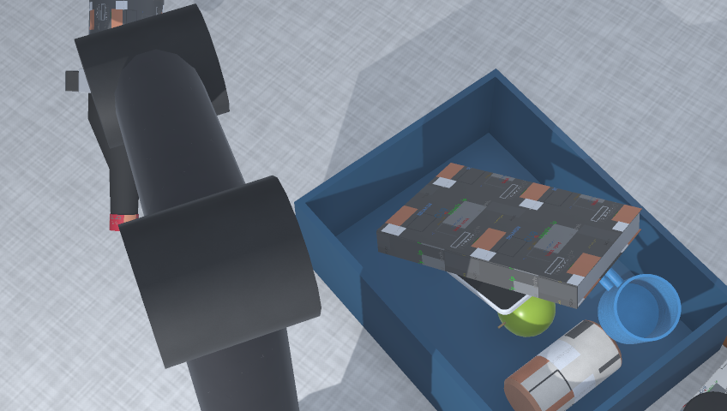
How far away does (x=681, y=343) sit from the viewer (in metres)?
1.387

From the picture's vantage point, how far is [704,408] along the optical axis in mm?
1314

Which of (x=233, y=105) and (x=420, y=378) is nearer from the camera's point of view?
(x=420, y=378)

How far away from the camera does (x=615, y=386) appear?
1.489 metres

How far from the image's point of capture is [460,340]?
59.91 inches

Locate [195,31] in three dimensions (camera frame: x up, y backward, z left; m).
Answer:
(0.139, -1.057, 0.134)

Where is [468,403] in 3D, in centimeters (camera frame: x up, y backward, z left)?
(-20.6, -137.3, -10.9)

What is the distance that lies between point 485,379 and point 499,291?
0.104m

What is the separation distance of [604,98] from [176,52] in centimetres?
79.7

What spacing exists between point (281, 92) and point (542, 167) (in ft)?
1.164

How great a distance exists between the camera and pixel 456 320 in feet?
5.036

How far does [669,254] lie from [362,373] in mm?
368

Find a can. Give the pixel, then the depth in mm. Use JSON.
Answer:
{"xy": [564, 370], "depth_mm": 1429}

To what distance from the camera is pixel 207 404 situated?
0.934 m

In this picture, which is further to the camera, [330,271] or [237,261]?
[330,271]

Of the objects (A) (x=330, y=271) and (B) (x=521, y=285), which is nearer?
(B) (x=521, y=285)

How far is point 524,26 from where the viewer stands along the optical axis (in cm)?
176.5

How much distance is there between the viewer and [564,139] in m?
1.525
